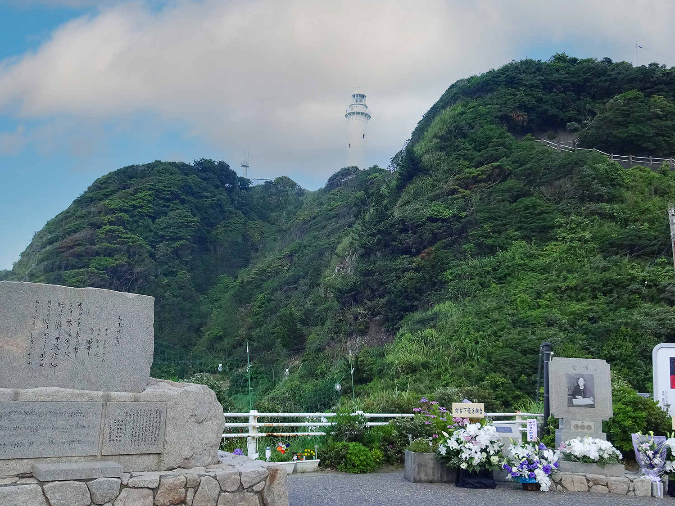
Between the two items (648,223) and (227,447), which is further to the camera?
(648,223)

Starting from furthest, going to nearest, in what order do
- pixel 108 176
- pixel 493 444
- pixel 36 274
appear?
1. pixel 108 176
2. pixel 36 274
3. pixel 493 444

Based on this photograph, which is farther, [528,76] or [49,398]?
[528,76]

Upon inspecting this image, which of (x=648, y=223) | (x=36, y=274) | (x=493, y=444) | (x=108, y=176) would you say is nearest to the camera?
(x=493, y=444)

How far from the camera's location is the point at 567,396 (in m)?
8.98

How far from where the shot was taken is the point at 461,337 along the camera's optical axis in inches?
792

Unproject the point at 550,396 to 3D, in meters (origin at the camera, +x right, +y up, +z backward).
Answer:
(3.28, -2.20, -9.10)

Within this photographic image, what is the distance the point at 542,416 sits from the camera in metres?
10.5

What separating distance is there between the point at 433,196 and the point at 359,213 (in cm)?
713

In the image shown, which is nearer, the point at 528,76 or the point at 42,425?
the point at 42,425

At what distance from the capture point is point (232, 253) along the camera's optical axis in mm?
46325

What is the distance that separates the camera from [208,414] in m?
6.10

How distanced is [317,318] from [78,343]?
24.6m

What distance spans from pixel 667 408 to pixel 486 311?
10745 millimetres

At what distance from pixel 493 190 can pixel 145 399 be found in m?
25.0

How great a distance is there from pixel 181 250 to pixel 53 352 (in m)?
37.5

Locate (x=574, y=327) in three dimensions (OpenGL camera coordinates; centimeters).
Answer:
(749, -237, -1865)

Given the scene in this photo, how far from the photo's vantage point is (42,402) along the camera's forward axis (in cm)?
533

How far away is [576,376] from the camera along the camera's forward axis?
9003mm

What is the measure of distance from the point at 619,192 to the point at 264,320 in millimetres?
20041

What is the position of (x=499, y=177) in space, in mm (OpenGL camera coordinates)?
(8132, 3816, -29872)

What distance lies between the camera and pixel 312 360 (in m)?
25.9

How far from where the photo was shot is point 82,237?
38384 mm
